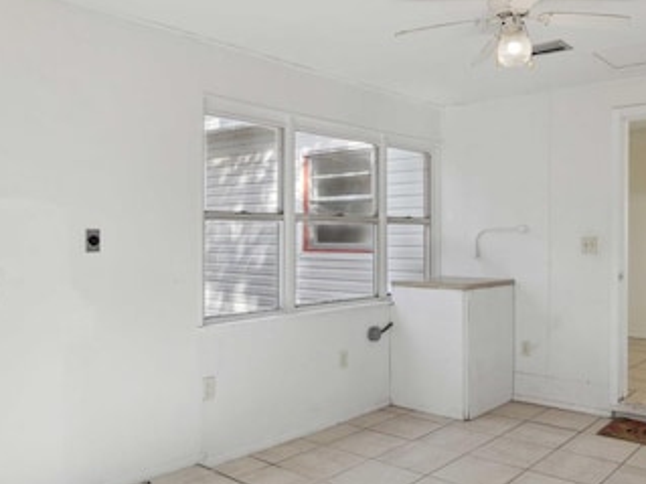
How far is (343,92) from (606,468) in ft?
9.60

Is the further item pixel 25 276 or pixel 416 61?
pixel 416 61

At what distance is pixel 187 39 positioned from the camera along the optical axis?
3.56 meters

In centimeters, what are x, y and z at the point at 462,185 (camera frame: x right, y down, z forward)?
(116, -46, 504)

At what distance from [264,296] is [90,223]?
1223 mm

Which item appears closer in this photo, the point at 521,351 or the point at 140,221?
the point at 140,221

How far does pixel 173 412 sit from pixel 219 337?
18.2 inches

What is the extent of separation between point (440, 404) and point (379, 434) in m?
0.58

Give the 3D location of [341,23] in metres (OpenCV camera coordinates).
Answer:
(0.11, -1.12, 3.26)

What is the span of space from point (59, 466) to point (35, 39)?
6.37 ft

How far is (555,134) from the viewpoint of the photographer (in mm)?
4455

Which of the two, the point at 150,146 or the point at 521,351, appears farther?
the point at 521,351

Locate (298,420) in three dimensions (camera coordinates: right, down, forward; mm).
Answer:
(-135, 1140, 4055)

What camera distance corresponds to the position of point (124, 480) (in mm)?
3305

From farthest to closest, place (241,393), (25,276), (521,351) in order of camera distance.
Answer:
(521,351)
(241,393)
(25,276)

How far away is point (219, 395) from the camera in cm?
367

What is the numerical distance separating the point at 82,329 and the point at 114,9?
1.54 metres

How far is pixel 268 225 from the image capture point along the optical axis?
4070 millimetres

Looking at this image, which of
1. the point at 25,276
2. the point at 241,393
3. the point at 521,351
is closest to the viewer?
the point at 25,276

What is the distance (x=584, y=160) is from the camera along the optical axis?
4.30 meters

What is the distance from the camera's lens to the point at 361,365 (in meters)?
4.49

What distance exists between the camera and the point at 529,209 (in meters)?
4.62

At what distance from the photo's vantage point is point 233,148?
392 cm
